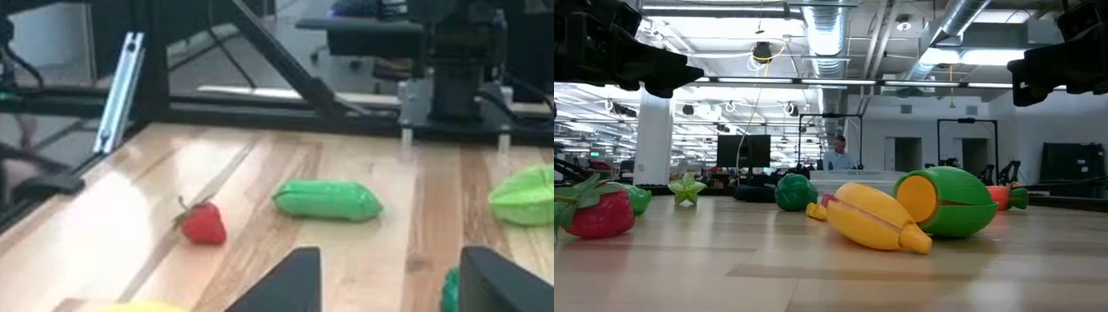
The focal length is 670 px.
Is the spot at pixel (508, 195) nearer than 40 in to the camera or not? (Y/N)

Y.

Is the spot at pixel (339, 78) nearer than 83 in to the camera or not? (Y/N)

Y.

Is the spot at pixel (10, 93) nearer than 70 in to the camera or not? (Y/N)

Y.

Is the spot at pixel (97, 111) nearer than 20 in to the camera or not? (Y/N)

N.

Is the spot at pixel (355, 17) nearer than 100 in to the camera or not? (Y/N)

Y.

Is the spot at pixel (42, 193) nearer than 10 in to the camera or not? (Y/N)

N.

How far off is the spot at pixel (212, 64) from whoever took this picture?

Approximately 35.0 in.

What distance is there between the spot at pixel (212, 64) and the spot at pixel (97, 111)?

About 6.5 in apart.

